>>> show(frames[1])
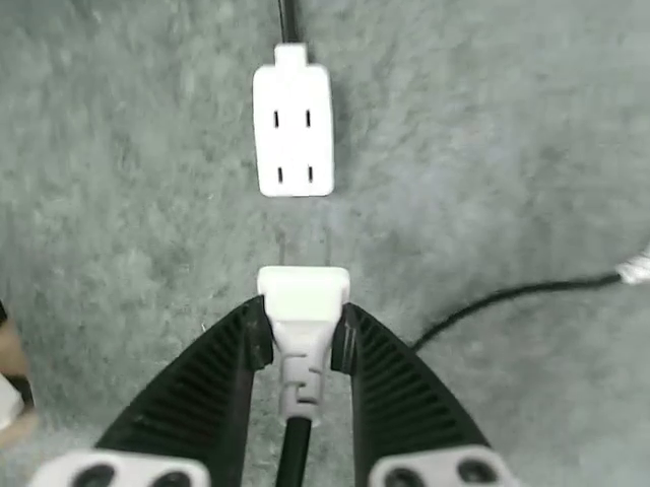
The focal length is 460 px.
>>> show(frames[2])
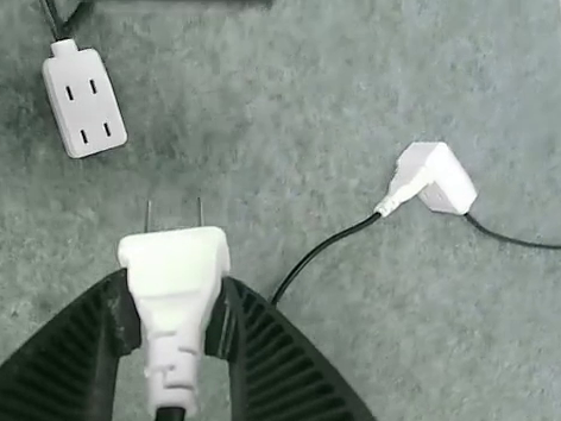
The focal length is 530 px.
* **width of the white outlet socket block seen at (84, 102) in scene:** 1.2 inches
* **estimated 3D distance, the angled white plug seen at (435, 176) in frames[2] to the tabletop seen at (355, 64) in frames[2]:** 3.3 inches
